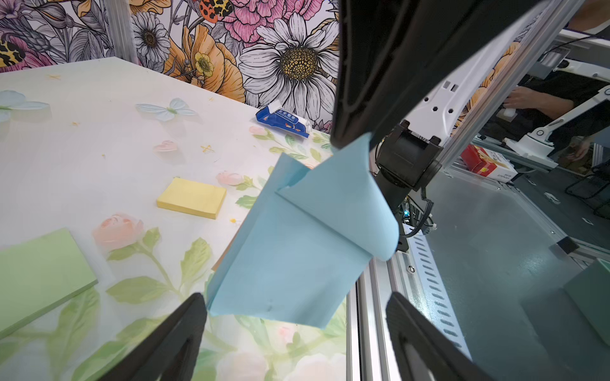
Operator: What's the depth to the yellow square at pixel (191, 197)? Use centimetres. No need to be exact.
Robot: 30
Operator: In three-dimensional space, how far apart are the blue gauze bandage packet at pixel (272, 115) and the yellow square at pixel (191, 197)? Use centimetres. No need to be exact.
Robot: 31
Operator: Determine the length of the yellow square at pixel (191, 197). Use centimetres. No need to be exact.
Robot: 8
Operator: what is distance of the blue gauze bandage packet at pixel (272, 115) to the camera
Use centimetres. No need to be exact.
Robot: 54
